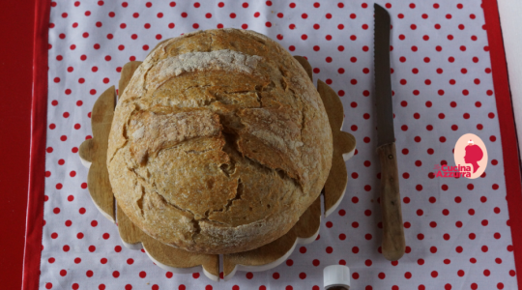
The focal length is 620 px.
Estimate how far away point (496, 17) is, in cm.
83.2
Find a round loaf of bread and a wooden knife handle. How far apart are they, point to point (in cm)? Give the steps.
Round loaf of bread: pixel (217, 143), depth ~ 61.0 cm
Wooden knife handle: pixel (391, 204), depth ~ 74.1 cm
Difference in the image plane ~ 21.0 cm
Depth difference = 74.1 - 61.0 = 13.1 cm
Total distance = sqrt(difference in the image plane**2 + depth difference**2) = sqrt(21.0**2 + 13.1**2) = 24.8 cm
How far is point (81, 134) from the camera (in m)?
0.80
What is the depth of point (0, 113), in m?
0.82
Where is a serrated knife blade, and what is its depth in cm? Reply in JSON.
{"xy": [383, 77], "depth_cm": 78.4}
